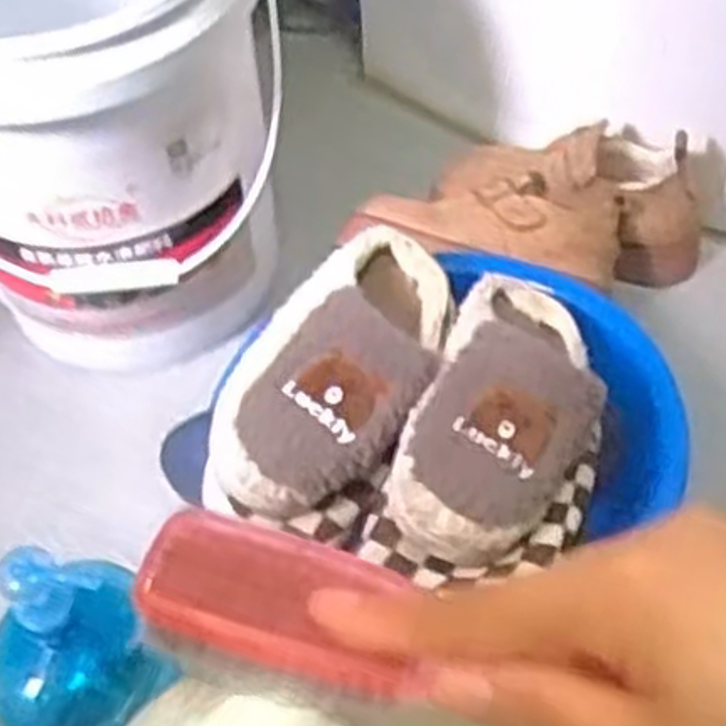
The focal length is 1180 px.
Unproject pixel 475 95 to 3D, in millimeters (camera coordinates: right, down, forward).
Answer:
(108, -255, 1132)

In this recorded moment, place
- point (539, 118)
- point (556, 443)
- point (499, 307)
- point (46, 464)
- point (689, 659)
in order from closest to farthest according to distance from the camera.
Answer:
1. point (689, 659)
2. point (556, 443)
3. point (499, 307)
4. point (46, 464)
5. point (539, 118)

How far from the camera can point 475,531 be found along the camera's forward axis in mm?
713

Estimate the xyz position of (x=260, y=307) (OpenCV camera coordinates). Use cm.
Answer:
(-9.1, -4.9, 104.0)

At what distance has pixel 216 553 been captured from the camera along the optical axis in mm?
323

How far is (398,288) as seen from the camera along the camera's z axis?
85.5 cm

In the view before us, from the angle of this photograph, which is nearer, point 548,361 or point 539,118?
point 548,361

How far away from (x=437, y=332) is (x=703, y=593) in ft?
1.836

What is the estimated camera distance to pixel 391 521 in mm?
748

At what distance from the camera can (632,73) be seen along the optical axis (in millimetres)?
1014

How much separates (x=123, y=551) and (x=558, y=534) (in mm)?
363

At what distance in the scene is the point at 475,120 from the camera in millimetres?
1148

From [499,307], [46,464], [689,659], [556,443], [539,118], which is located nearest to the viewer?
[689,659]

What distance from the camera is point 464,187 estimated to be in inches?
40.04

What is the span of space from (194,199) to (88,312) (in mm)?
134

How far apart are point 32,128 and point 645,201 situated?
49.0cm

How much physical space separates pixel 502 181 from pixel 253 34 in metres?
0.236

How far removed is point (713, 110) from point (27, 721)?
746mm

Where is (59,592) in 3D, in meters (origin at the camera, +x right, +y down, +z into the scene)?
(-0.166, 0.126, 0.642)

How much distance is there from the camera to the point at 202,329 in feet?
3.364

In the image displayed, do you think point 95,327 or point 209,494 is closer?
point 209,494

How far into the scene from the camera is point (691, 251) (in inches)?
39.21

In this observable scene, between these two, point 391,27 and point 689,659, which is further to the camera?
point 391,27
